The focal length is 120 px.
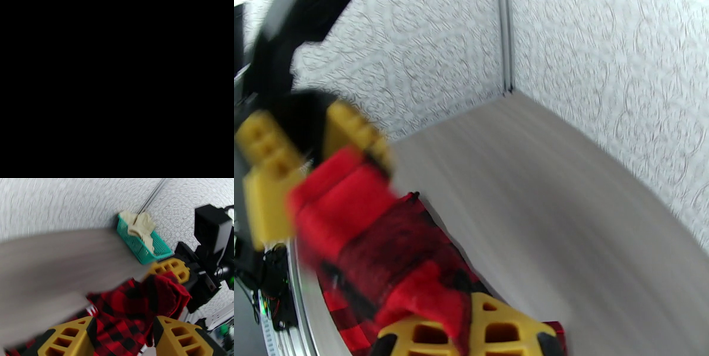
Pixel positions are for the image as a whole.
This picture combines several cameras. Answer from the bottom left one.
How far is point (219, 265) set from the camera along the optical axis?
16.5 cm

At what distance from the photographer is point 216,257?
142 millimetres

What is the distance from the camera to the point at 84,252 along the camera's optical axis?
0.535 m

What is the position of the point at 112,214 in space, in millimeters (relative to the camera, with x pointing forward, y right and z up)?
(709, -51, 307)

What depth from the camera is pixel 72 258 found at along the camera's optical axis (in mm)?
476

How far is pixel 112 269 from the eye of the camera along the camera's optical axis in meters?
0.562

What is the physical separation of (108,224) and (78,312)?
1.913 feet

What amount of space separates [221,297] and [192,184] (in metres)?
0.773

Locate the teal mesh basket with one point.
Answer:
[141,249]

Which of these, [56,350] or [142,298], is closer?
[56,350]

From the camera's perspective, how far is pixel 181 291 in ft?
0.335

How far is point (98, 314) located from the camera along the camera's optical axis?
0.365 metres

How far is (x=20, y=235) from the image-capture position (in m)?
0.376

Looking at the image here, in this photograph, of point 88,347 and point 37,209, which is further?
point 37,209

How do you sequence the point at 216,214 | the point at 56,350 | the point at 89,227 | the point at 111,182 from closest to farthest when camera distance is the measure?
1. the point at 56,350
2. the point at 216,214
3. the point at 111,182
4. the point at 89,227

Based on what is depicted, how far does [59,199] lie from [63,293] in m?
0.370

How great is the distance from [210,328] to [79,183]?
814 millimetres

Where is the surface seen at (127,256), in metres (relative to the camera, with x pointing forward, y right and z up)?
(0.693, 0.039, 0.045)
